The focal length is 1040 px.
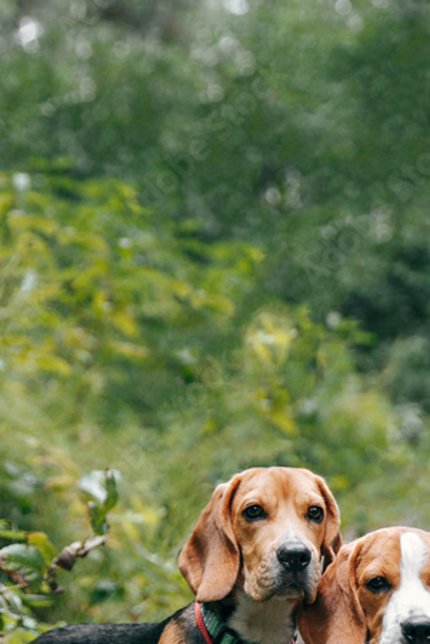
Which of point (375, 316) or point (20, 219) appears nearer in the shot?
point (20, 219)

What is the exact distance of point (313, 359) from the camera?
1040 cm

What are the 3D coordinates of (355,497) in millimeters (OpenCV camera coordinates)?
(1423, 1784, 10422)

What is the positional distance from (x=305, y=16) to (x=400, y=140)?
288cm

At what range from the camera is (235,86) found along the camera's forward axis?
56.7 ft

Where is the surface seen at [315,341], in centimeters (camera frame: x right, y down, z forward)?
(98, 20, 1024)

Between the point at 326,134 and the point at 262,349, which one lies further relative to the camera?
the point at 326,134

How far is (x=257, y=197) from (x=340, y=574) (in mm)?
13684

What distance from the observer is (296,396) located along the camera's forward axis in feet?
32.0

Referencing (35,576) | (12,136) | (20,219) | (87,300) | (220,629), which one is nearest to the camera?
(220,629)

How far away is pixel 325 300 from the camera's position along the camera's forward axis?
586 inches

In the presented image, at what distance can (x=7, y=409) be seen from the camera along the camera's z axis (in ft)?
23.1

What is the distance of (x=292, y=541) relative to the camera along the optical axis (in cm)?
347

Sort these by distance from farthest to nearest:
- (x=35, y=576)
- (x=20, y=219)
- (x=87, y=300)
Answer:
(x=87, y=300) > (x=20, y=219) > (x=35, y=576)

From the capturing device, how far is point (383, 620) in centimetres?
321

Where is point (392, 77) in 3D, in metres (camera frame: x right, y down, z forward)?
(2.98, -4.06, 17.88)

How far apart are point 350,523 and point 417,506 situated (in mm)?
660

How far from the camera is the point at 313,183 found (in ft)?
55.5

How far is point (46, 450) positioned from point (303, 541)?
3.45 meters

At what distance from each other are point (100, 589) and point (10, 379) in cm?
279

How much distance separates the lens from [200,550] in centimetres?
383

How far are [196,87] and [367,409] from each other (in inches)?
266

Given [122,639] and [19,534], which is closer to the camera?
[122,639]
